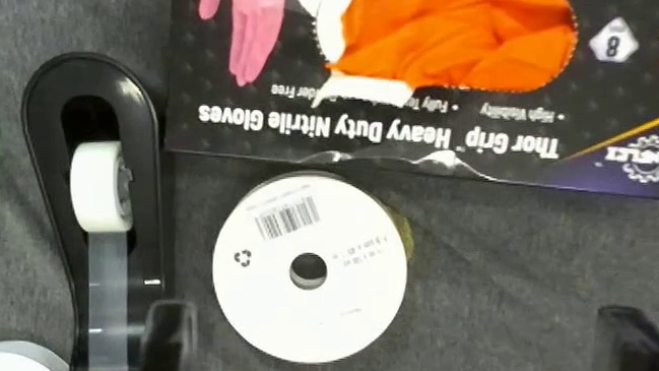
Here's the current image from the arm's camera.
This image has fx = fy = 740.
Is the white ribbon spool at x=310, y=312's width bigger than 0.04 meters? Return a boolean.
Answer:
true
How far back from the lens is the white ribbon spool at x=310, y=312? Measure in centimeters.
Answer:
approx. 39.2 centimeters
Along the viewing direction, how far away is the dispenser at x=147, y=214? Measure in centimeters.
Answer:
approx. 35.3 centimeters
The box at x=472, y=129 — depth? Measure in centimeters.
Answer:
approx. 32.3 centimeters
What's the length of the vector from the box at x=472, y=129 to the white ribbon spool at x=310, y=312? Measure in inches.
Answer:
approx. 5.0 inches
